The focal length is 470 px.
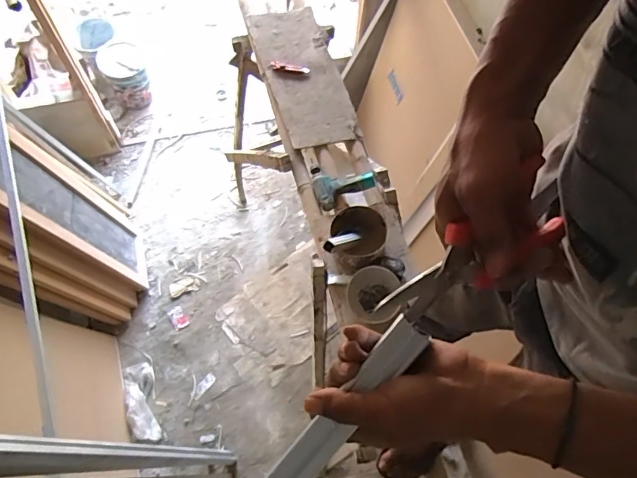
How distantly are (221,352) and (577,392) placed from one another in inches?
101.31

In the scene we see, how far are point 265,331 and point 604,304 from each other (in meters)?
2.576

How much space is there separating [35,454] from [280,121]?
124.5cm

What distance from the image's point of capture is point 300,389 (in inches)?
105.31

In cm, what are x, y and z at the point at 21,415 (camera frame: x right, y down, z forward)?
(-135.7, 80.7, 215.6)

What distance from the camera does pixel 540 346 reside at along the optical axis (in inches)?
19.97

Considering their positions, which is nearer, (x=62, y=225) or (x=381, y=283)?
(x=381, y=283)

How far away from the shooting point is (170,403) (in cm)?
257.7

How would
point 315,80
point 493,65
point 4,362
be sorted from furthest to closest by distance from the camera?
point 4,362 > point 315,80 > point 493,65

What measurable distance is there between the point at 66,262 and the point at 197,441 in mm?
1148

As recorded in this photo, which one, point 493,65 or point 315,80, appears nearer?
point 493,65

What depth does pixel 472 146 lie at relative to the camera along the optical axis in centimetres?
33.5

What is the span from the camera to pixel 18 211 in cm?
189.6

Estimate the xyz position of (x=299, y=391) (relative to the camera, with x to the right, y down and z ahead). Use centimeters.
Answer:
(-10.7, 86.1, 266.4)

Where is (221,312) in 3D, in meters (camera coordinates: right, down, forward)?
(-0.579, 0.442, 2.827)

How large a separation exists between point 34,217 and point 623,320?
2.238m

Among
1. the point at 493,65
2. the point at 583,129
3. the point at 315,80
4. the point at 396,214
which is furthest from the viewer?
the point at 315,80

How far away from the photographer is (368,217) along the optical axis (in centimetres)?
146.4

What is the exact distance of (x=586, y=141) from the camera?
293 mm

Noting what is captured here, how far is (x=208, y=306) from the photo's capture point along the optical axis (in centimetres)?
284.1

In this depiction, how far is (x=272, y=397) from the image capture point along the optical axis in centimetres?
263.0

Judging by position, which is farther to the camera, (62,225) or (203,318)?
(203,318)

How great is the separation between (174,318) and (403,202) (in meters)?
1.496
